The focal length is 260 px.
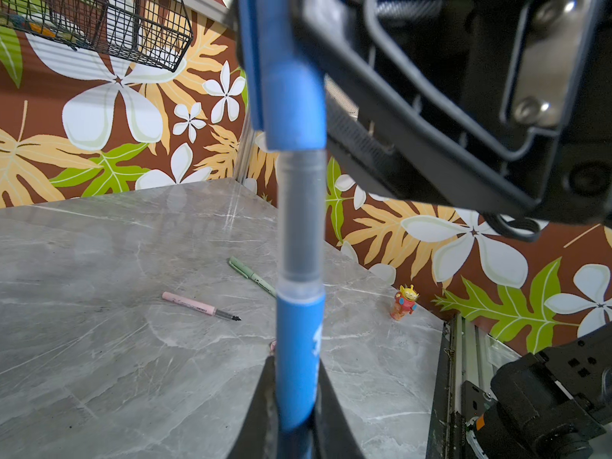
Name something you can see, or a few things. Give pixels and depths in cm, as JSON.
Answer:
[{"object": "blue pen cap", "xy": [284, 87], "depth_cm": 4.7}, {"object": "pale green pen", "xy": [252, 274], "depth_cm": 48.4}, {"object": "pink pen", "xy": [200, 306], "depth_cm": 38.6}, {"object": "grey table", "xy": [45, 318], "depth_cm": 29.8}]

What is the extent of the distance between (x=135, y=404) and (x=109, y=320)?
115mm

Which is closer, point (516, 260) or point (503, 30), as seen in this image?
point (503, 30)

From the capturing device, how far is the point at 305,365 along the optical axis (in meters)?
0.06

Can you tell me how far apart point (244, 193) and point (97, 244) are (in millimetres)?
415

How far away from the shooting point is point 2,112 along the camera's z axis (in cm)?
35.9

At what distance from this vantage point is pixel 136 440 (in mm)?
245

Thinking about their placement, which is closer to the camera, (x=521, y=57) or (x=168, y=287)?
(x=521, y=57)

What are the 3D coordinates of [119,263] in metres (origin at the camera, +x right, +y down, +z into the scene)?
(-0.303, 0.051, 0.401)

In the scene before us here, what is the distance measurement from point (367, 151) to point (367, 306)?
50.6 cm

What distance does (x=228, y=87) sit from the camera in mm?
679

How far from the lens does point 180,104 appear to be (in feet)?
1.93

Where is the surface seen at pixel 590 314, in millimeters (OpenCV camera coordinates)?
(535, 149, 520)

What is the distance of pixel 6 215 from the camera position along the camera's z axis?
39.3 cm

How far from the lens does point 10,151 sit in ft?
1.26

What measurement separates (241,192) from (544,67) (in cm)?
74.8

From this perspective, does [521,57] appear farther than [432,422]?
No

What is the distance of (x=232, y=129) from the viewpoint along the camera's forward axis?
0.76m
